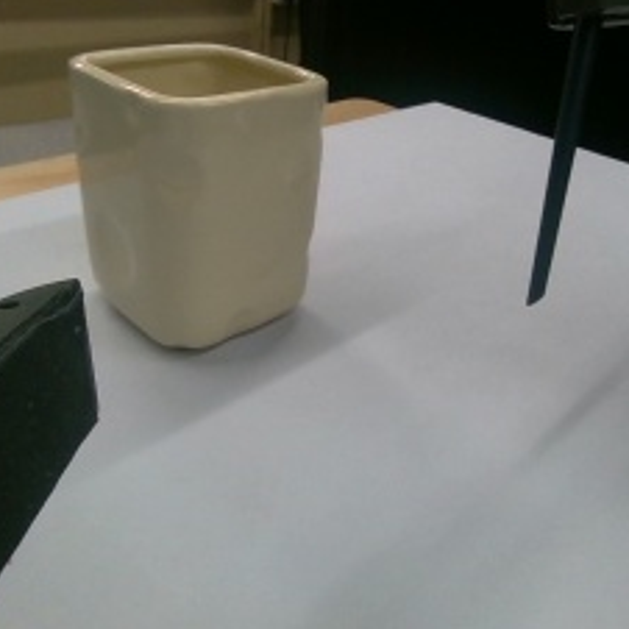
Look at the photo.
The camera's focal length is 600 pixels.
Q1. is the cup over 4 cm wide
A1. yes

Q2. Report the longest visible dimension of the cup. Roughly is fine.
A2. roughly 13 cm

